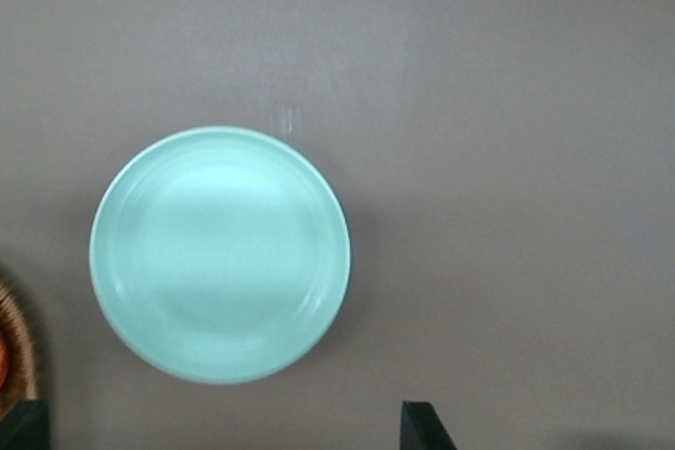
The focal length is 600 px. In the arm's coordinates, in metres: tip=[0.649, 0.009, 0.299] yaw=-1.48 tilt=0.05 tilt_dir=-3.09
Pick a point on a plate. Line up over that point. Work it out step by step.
Plate: pixel (220, 251)
Where the gripper would land: (252, 214)
Error right in the image ≈ -0.026 m
Error up in the image ≈ -0.030 m
Image right, in the arm's axes = (cos(yaw), sin(yaw)) = (cos(-1.48), sin(-1.48)) = (0.091, -0.996)
Image up, in the arm's axes = (-sin(yaw), cos(yaw)) = (0.996, 0.091)
Move = error right · image right + error up · image up = -0.026 · (0.091, -0.996) + (-0.030) · (0.996, 0.091) = (-0.032, 0.023) m
Target = tip + move = (0.649, 0.009) + (-0.032, 0.023) = (0.617, 0.032) m
Distance to move = √((-0.032)² + 0.023²) = 0.039 m
Already lined up (within 0.02 m)? 0.039 ≥ 0.02, so no
